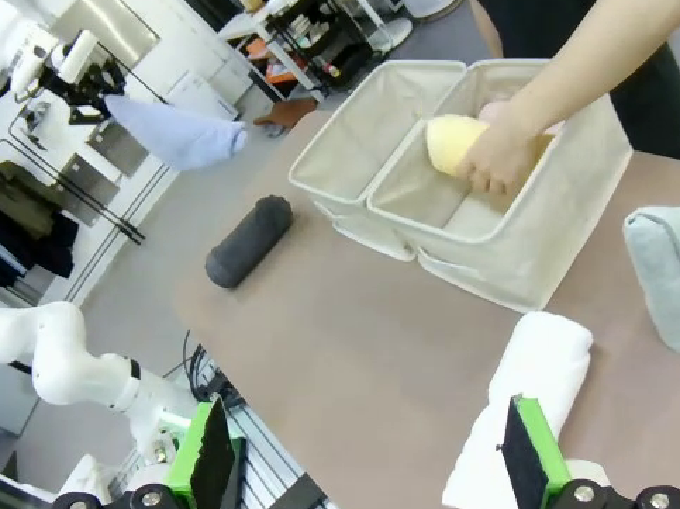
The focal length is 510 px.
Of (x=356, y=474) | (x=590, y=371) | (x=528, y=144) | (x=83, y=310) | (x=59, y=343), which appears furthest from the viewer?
(x=83, y=310)

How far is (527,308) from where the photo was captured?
0.569 metres

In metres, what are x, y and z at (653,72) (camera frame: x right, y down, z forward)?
(0.456, -0.272, 0.618)

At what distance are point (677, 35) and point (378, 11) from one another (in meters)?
2.192

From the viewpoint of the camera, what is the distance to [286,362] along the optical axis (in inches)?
31.11

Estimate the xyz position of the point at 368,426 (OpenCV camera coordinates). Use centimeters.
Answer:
(3.5, 21.9, 62.5)

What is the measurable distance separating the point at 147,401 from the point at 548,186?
877 millimetres

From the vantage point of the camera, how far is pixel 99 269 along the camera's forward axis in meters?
4.170

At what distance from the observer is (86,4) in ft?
11.388

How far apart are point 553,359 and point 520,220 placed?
5.63 inches

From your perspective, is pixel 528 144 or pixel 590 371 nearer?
pixel 590 371

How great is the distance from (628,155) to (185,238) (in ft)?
10.767

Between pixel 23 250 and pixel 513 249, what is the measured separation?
4.066m

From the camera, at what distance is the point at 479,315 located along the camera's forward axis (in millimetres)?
618

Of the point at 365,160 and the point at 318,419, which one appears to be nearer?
the point at 318,419

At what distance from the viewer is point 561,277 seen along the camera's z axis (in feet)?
1.864

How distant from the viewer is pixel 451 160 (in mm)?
631

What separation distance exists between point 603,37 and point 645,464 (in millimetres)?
423

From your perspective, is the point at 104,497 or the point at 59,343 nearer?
the point at 59,343

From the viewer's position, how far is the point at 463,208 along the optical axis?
0.733m

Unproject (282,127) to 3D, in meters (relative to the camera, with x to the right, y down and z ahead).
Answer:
(-0.418, -0.918, 3.598)

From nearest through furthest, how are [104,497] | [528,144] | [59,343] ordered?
[528,144] < [59,343] < [104,497]

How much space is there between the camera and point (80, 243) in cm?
402.8
